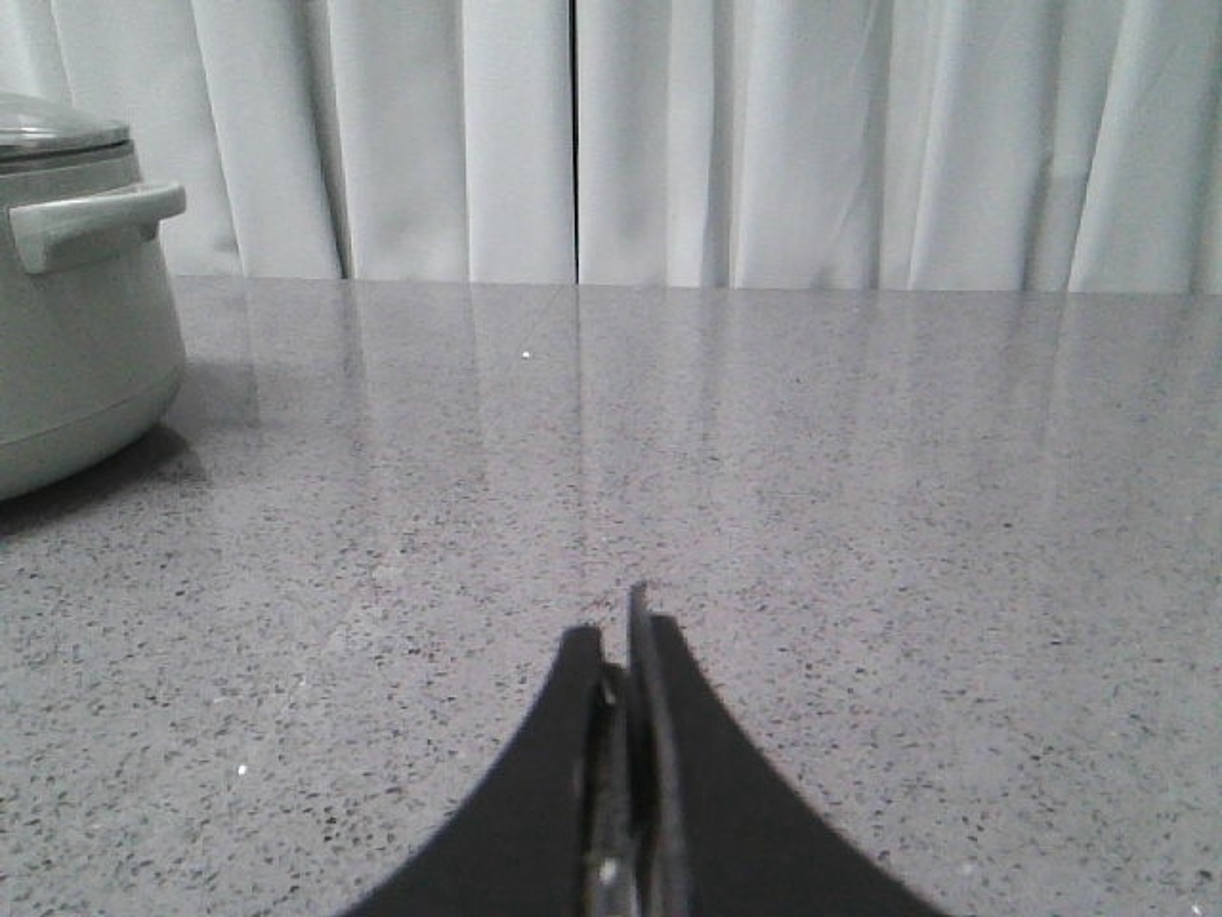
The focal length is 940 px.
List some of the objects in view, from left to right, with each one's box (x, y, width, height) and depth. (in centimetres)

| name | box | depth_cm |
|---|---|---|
| white curtain | [0, 0, 1222, 292] | 71.7 |
| gray cooking pot | [0, 94, 185, 407] | 38.0 |

